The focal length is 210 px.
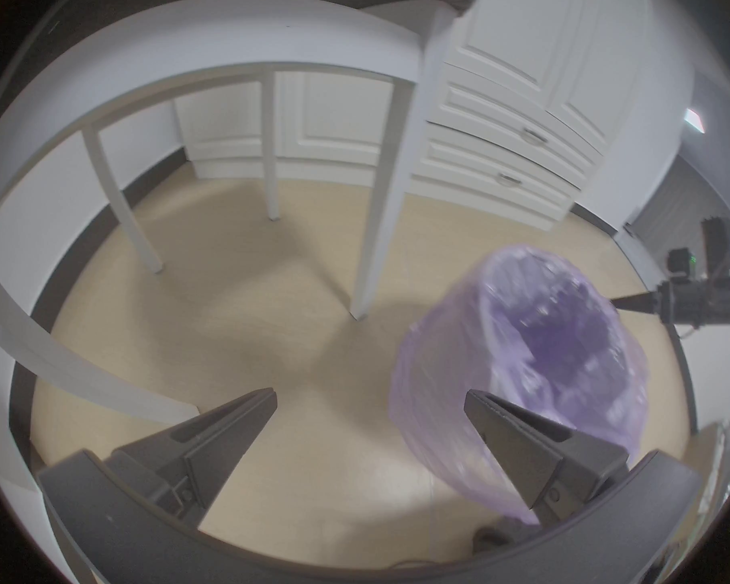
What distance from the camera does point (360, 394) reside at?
1.004ft

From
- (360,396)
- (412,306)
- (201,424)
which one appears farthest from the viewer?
(412,306)

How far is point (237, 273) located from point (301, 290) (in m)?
0.153

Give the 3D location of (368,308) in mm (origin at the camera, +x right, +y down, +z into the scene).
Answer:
(6, 28, 364)

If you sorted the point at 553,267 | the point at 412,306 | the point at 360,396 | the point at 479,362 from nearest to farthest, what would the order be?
the point at 479,362, the point at 553,267, the point at 360,396, the point at 412,306

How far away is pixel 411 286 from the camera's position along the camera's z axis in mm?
453

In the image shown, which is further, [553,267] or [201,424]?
[553,267]

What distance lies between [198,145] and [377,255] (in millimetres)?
814

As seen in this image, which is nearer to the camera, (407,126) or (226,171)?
(407,126)

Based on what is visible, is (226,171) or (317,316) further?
(226,171)

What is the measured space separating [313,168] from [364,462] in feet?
2.632

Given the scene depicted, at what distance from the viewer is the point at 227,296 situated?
369 millimetres

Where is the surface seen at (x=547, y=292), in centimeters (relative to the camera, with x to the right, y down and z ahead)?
(23.6, 0.1, 21.4)

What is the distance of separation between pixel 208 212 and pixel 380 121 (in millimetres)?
584

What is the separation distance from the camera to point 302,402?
28.6cm

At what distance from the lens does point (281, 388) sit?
0.959ft

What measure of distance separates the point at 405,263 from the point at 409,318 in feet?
0.502

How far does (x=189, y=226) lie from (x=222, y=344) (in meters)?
0.411

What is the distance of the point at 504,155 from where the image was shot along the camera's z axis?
54.1cm

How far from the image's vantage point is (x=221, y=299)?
36.3 centimetres

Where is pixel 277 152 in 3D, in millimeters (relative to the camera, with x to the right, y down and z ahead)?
(-293, -465, 582)

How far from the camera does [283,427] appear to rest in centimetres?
26.0

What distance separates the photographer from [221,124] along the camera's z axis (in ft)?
1.564
